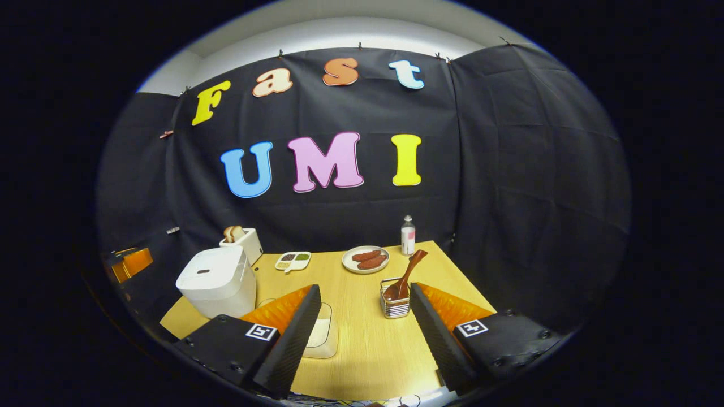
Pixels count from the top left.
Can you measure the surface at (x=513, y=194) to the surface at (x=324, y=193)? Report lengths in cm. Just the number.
99.5

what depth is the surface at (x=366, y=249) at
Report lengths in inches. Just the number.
32.7

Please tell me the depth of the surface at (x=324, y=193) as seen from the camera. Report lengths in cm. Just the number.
89.8

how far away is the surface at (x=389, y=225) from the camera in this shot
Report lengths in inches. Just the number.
39.7

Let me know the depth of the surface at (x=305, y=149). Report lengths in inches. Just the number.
32.5

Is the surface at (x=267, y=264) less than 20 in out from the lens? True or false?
False.

